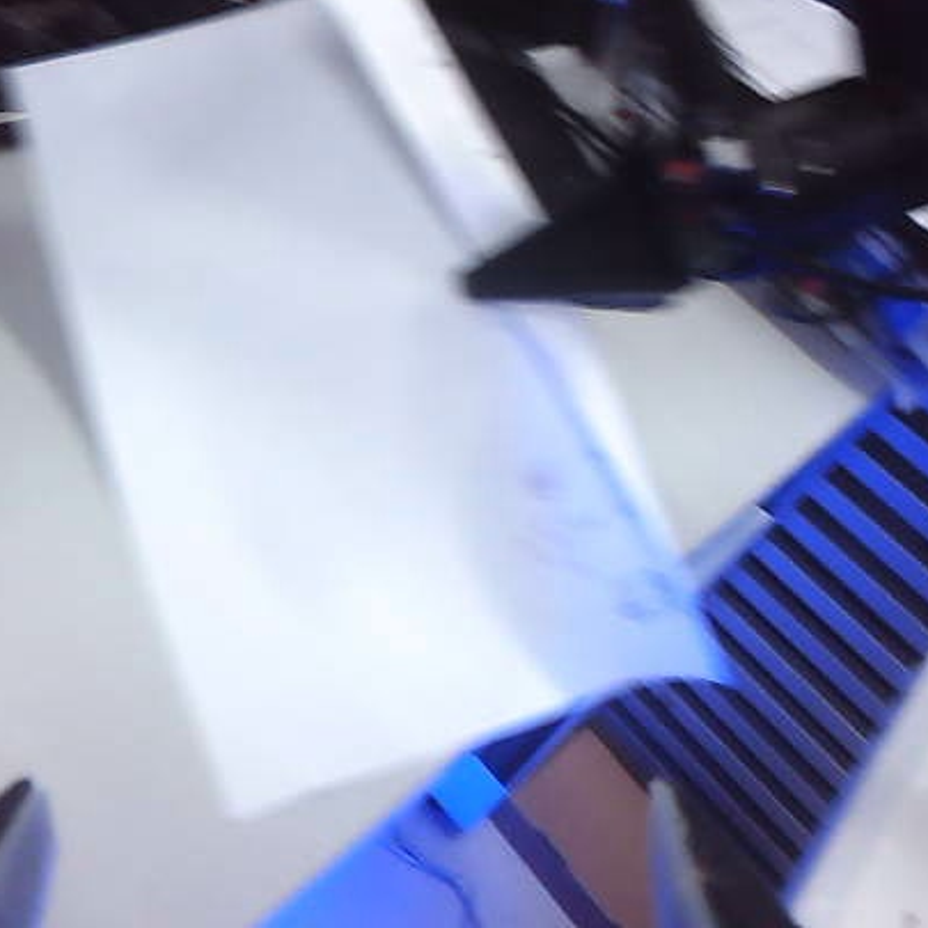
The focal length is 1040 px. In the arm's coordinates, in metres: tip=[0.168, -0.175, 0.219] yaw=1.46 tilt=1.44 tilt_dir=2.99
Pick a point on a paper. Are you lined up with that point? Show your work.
Paper: pixel (315, 450)
Going straight down, the gripper lands: below the image
Offset right in the image ≈ 0.016 m
Offset up in the image ≈ 0.233 m
Image right, in the arm's axes = (cos(yaw), sin(yaw)) = (cos(1.46), sin(1.46)) = (0.111, 0.994)
Image up, in the arm's axes = (-sin(yaw), cos(yaw)) = (-0.994, 0.111)
Move = offset right · image right + offset up · image up = 0.016 · (0.111, 0.994) + 0.233 · (-0.994, 0.111) = (-0.230, 0.042) m
Target = tip + move = (0.168, -0.175) + (-0.230, 0.042) = (-0.062, -0.133) m
Distance to move = √((-0.230)² + 0.042²) = 0.234 m
Lined up (within 0.02 m)? 0.234 ≥ 0.02, so no
